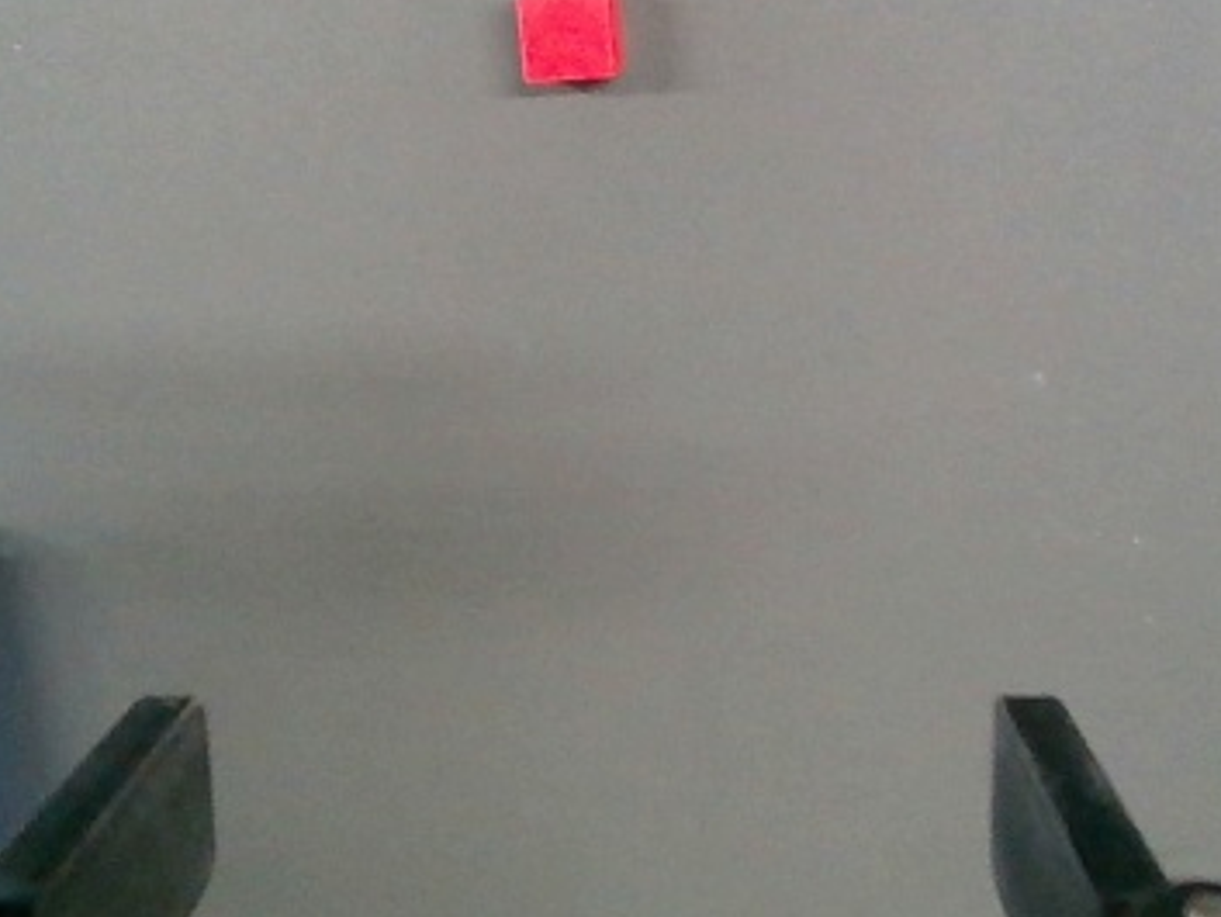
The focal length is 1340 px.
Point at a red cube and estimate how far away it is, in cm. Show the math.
Location: (565, 22)
Edge pixels: (522, 38), (622, 32)
Apparent size = sqrt((622 - 522)^2 + (38 - 32)^2) = 100 px
Physical size: about 4.0 cm
Depth = focal length * physical size / apparent size = 1340 * 4.0 / 100 = 53.6 cm
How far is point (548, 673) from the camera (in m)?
0.604
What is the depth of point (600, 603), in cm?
59.6
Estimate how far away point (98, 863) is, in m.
0.123
